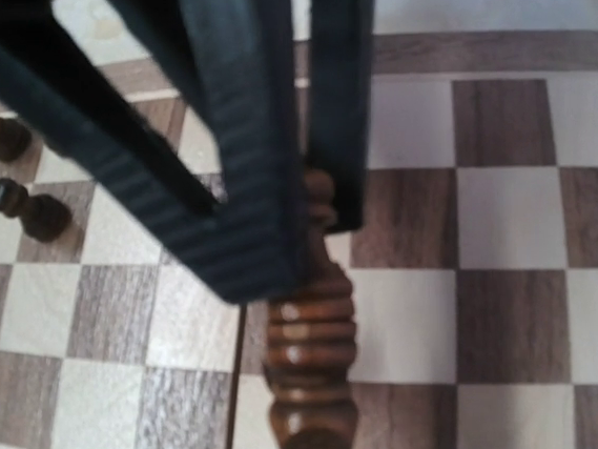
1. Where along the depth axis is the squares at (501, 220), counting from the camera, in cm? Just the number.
14
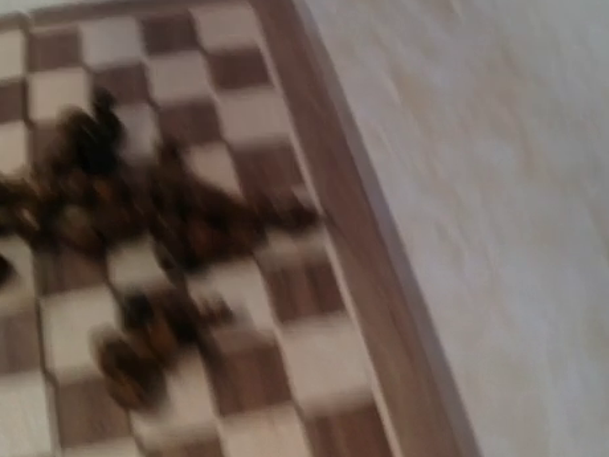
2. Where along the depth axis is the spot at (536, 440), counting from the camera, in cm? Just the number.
27
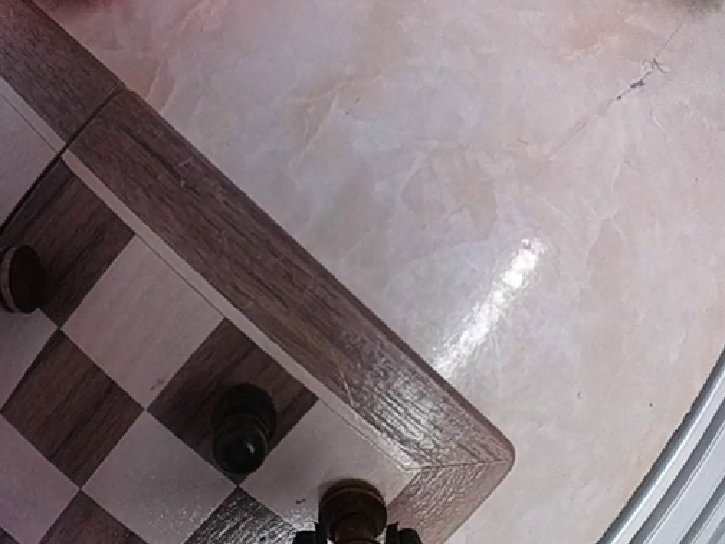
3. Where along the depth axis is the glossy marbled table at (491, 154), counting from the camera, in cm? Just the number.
15
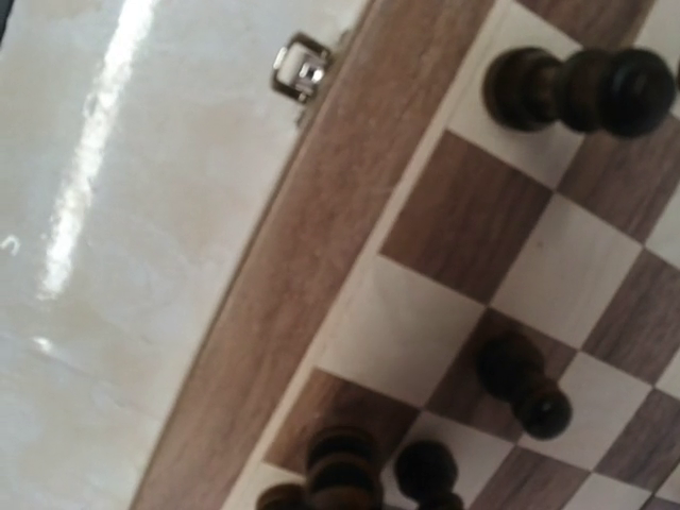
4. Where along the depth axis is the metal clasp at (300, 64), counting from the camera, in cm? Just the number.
11
